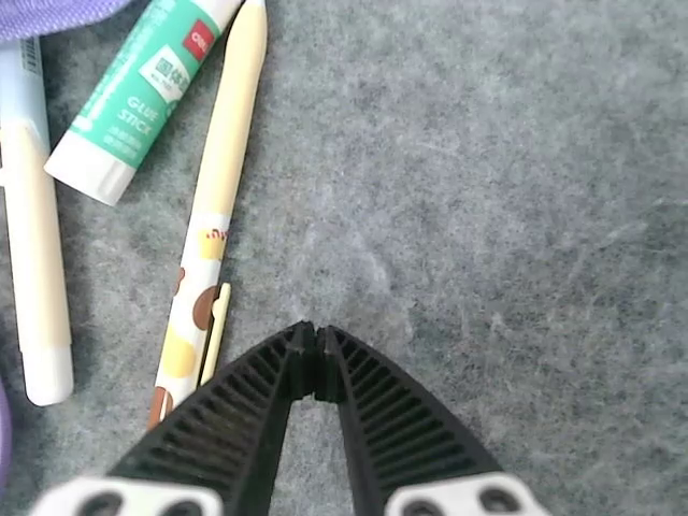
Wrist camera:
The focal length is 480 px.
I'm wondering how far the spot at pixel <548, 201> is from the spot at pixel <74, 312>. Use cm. 15.4 cm.
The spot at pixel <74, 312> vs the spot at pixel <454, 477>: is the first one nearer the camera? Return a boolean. False
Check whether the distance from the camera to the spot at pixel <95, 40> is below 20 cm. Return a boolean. True
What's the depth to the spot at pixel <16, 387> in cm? 15.5 cm.
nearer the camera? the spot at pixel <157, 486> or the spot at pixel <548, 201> The spot at pixel <157, 486>.
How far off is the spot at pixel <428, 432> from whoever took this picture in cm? 9.5 cm.
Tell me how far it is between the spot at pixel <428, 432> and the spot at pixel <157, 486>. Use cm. 4.9 cm.
